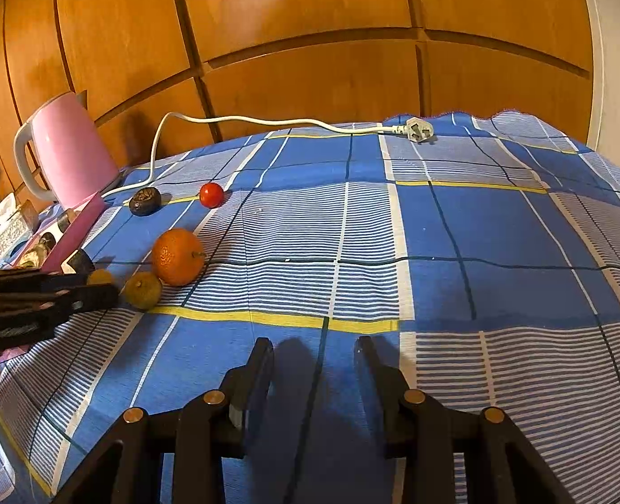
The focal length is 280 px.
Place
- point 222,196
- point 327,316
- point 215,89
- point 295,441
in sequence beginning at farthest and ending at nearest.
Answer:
point 215,89, point 222,196, point 327,316, point 295,441

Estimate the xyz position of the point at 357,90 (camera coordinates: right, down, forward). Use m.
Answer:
(0.077, -0.269, 0.395)

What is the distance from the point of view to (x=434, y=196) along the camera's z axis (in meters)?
0.211

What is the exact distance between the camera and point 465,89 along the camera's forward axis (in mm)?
349

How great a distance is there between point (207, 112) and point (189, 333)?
465 mm

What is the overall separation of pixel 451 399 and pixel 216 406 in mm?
90

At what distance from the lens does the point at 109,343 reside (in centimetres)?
14.2

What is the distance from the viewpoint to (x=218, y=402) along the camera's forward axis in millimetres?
71

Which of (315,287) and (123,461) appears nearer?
(123,461)

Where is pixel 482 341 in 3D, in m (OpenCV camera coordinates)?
(0.082, 0.041, 0.108)

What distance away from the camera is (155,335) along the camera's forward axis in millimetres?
144

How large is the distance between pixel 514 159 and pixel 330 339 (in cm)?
31.3

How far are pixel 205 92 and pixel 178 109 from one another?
0.068 metres

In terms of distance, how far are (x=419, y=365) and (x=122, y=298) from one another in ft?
0.677

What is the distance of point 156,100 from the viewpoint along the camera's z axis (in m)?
0.437

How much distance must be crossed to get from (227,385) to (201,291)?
99 mm

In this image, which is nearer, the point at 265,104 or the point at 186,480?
the point at 186,480

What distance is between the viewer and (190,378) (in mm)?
118

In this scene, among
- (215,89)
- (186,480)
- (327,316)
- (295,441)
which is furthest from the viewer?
(215,89)

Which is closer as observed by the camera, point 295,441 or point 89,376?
point 295,441

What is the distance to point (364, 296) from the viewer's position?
0.474ft

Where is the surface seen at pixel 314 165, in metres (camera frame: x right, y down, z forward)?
(0.005, -0.094, 0.291)

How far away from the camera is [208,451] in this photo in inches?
2.05
